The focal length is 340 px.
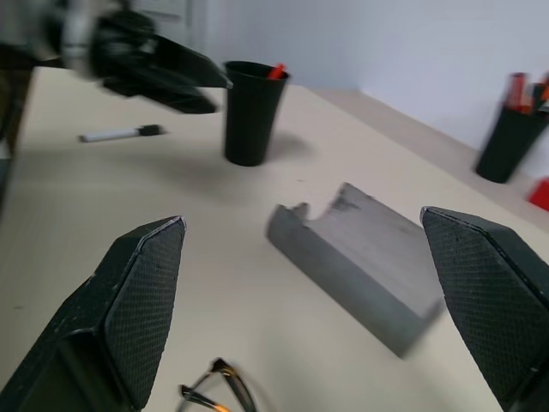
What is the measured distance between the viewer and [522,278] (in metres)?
0.063

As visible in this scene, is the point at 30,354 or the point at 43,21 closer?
the point at 30,354

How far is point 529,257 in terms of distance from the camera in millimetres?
66

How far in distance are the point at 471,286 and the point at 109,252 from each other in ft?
0.262

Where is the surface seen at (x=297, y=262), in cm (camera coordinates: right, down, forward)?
(2.1, 5.0, 29.3)

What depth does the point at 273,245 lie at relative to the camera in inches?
12.36

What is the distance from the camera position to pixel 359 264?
311 millimetres

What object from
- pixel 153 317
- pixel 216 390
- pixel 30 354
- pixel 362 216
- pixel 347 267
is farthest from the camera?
pixel 362 216

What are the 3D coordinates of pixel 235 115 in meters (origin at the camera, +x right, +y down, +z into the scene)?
(-0.043, -0.103, 0.396)

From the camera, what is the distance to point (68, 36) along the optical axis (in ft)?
0.775

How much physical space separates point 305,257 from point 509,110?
450 millimetres

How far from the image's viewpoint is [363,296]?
252 millimetres

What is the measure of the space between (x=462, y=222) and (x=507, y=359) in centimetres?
3.0

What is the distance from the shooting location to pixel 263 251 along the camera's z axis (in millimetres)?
306

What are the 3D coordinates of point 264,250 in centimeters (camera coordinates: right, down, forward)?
(-0.7, 4.1, 30.6)

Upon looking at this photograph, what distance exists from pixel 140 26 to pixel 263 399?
0.894 feet

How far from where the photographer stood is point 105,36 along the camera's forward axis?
0.245 m

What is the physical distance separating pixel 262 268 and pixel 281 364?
8.7 centimetres

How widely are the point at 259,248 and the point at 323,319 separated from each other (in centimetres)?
8.7

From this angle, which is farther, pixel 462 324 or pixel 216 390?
pixel 216 390

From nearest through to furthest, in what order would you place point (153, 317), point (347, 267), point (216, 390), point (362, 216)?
point (153, 317) < point (216, 390) < point (347, 267) < point (362, 216)

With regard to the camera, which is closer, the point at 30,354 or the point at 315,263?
the point at 30,354

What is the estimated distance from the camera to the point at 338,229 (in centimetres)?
35.3
